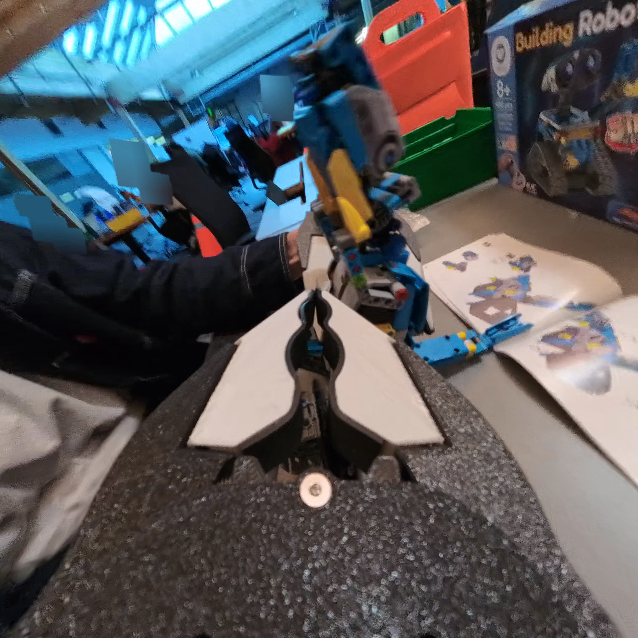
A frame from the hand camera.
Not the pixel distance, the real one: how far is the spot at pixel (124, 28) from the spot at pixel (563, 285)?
6770 mm
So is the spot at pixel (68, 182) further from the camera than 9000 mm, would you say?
No
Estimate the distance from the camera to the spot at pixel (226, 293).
404 mm
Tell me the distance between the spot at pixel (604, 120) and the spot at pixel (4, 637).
871 mm
